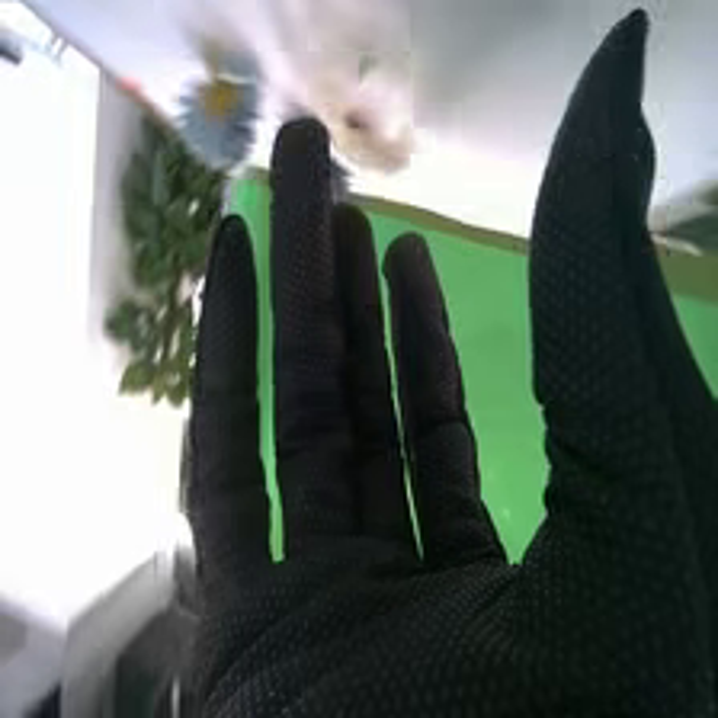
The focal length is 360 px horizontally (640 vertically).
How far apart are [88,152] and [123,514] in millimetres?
1579

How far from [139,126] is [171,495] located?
1858 millimetres

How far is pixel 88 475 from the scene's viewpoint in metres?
2.557

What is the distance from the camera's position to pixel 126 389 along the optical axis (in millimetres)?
2652

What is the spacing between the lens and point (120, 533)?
9.444ft

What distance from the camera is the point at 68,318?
2351 millimetres

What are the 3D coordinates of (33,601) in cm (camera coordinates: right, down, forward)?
(-228.7, 95.6, 250.1)

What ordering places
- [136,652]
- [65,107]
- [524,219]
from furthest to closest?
[136,652] > [65,107] > [524,219]

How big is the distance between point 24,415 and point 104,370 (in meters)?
0.455

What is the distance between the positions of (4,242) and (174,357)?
102.4 centimetres

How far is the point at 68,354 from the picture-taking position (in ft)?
7.770

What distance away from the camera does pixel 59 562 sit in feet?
8.169

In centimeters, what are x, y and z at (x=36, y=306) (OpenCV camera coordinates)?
(-207.7, -18.2, 228.9)

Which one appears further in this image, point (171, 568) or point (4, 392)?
point (171, 568)

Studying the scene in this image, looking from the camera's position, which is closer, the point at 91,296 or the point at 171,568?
the point at 91,296

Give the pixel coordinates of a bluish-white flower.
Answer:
(219, 100)

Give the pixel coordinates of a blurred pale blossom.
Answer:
[373, 120]

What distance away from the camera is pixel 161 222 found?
8.360 feet

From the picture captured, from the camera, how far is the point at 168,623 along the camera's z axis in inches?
131.09
